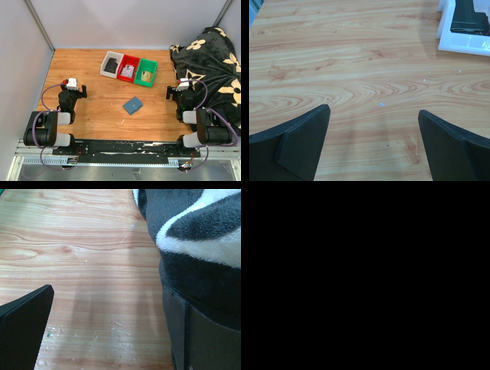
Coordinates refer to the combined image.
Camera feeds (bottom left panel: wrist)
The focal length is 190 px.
which way to nudge the arm for the blanket located at (232, 226), left or right

Right.

Along the viewing direction, how far away is the blanket located at (232, 226) in centimeters? Round it. Write numbers in words.

Eight centimetres.

